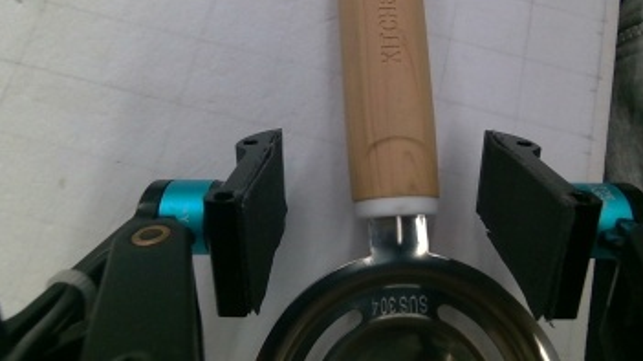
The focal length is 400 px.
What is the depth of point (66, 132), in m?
0.109
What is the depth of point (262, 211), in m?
0.074
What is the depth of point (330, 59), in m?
0.118
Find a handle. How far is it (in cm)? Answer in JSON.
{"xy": [389, 103], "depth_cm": 9.6}
